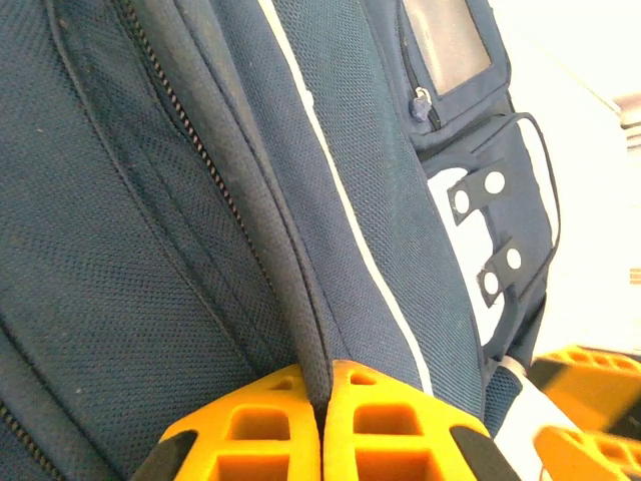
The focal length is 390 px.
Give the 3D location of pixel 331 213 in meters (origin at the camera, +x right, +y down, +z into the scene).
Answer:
(0.004, -0.007, 0.107)

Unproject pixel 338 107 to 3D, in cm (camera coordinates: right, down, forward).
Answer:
(0.7, -4.0, 12.1)

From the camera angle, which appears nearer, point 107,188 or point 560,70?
point 107,188

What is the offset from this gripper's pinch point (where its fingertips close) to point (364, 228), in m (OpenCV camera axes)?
(0.014, -0.037, 0.030)

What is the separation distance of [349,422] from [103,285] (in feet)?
0.187

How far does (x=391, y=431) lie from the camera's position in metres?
0.073

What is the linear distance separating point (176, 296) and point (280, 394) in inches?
1.31

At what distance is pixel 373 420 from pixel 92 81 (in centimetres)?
9.0

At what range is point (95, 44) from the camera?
0.266ft

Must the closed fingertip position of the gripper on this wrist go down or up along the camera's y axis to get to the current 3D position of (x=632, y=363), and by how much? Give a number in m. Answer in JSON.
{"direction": "down", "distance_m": 0.043}

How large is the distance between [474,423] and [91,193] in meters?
0.087

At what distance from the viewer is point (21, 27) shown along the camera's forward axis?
0.079 metres

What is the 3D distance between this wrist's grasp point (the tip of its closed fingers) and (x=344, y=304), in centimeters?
2.3

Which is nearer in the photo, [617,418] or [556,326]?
[617,418]

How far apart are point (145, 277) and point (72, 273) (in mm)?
14

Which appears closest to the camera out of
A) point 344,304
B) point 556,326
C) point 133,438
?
point 133,438

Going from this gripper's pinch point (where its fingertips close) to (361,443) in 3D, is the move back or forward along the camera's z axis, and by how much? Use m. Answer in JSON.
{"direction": "back", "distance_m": 0.034}

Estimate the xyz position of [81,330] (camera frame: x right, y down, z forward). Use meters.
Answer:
(-0.048, 0.019, 0.079)

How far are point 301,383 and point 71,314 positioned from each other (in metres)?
0.049

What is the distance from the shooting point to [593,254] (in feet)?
1.730

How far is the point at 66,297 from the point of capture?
7.8 cm

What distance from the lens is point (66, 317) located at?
78 mm

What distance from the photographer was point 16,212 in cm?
7.5

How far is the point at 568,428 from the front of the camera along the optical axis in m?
0.191

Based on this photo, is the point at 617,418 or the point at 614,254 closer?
the point at 617,418

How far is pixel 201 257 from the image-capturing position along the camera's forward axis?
0.091m

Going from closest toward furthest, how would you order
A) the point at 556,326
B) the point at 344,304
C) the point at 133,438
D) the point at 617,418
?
the point at 133,438, the point at 344,304, the point at 617,418, the point at 556,326
